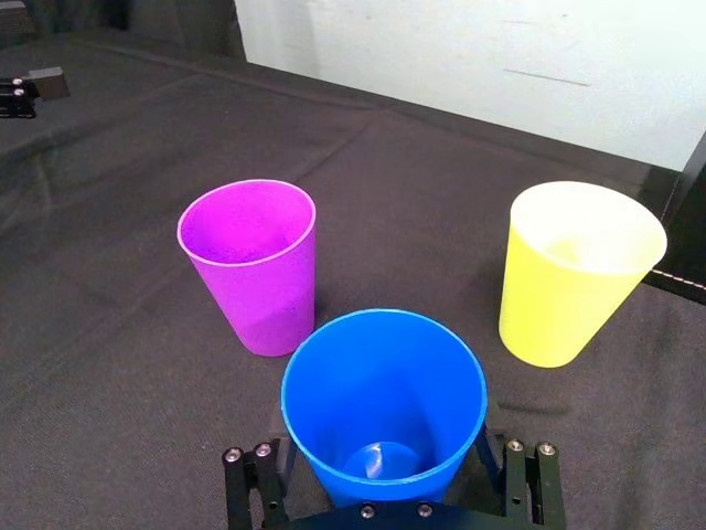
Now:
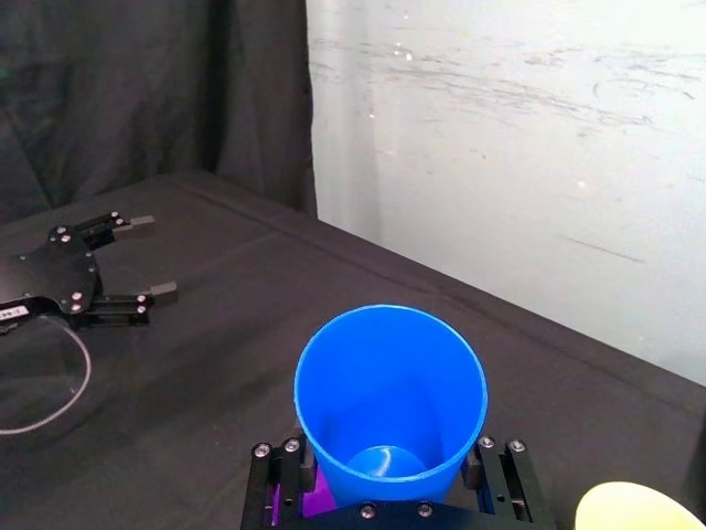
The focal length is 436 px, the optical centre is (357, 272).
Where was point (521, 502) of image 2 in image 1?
on the gripper
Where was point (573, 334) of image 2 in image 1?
[518, 131]
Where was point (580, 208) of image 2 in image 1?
[526, 31]
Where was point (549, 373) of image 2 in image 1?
[494, 164]
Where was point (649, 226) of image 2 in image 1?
[595, 40]
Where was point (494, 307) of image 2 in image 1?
[437, 117]
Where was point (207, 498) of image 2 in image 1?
[137, 295]
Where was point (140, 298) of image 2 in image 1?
[18, 82]
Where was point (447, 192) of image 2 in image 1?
[388, 38]
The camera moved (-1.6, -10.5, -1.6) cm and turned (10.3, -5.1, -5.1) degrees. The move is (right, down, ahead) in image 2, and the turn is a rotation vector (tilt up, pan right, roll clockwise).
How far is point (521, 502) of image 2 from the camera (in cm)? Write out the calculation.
In image 1: it moves with the camera, so can't triangulate
Estimated depth ≈ 13.6 cm
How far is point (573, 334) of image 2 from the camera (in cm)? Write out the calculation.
In image 1: (518, 131)
Lens distortion: small
With the camera's turn undone = (518, 131) rotated by (-10.3, 5.1, 5.1) degrees = (565, 226)
Disparity in y = 226 - 334 = -108 px
Pixels from centre = 226 - 272 = -46 px
Depth = (focal length · move down - pixels from centre · move ahead) / disparity = (436 · (-10.5) - (-46) · (-1.6)) / (-108) = (-4578 - 73.6) / (-108) = -4651.6 / (-108) = 43.1 cm
